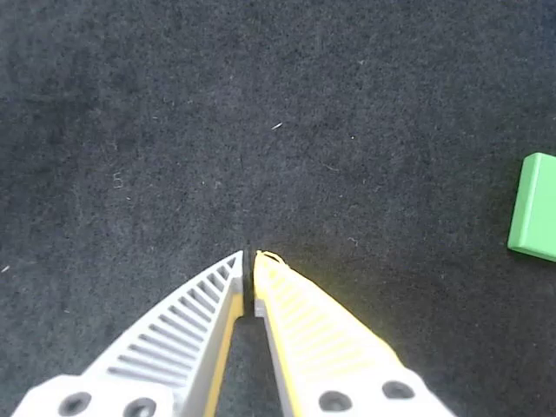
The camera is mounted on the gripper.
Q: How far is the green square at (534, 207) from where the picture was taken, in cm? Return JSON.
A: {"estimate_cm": 13.5}
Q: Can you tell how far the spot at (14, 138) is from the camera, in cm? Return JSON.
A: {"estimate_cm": 15.3}
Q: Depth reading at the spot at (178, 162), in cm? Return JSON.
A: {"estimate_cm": 14.9}
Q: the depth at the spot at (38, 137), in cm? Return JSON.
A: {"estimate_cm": 15.3}
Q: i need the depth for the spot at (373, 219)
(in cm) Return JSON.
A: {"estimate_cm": 14.3}
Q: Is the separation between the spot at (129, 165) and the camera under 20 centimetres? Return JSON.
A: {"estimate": true}
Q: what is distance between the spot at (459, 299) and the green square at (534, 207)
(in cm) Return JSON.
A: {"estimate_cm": 4.0}
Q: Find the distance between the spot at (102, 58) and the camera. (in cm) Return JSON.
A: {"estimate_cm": 15.7}
